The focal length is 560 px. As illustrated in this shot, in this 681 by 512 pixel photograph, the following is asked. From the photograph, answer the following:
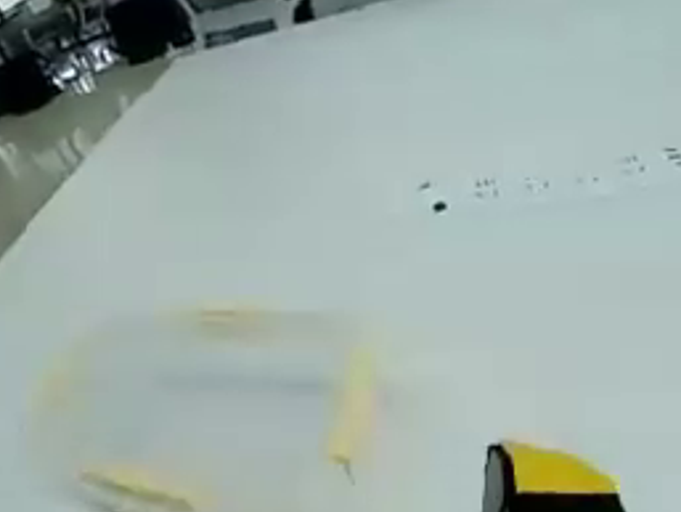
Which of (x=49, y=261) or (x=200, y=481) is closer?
(x=200, y=481)

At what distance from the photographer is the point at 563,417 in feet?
0.924

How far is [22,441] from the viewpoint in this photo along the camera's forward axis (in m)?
0.351

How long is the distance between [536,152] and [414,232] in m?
0.138

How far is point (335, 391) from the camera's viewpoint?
33.9 centimetres

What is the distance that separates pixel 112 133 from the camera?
0.806 meters

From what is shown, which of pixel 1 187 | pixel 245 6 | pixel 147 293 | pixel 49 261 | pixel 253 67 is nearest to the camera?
pixel 147 293

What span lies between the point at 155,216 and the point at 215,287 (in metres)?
0.167

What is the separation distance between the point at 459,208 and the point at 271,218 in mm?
170

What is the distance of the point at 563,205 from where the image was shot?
0.406 meters

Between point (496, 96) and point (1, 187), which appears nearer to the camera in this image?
point (496, 96)

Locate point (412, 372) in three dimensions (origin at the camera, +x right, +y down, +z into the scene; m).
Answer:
(0.046, 0.070, 0.335)

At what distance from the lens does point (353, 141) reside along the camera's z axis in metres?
0.570

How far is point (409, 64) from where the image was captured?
678 mm

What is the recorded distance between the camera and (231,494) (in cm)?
29.6

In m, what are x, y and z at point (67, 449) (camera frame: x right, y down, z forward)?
(-0.178, 0.141, 0.339)

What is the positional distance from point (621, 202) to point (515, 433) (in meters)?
0.200

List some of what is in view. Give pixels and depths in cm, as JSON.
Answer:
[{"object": "container", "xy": [221, 415], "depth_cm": 34.3}]
